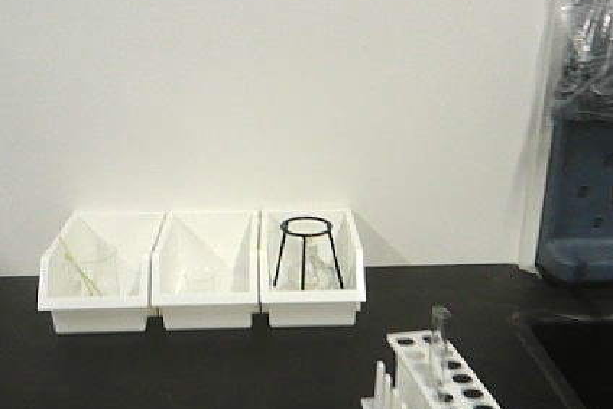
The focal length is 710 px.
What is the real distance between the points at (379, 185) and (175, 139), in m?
0.355
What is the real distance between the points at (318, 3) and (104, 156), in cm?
43.0
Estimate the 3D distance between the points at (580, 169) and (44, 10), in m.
0.914
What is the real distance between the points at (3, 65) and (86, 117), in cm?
14.5
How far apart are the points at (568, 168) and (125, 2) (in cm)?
77.7
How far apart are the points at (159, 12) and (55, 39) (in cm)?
17.2
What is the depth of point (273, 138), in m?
1.197
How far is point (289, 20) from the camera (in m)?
1.121
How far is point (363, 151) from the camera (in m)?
1.212
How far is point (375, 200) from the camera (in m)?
1.247
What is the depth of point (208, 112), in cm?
116.7
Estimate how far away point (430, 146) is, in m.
1.219
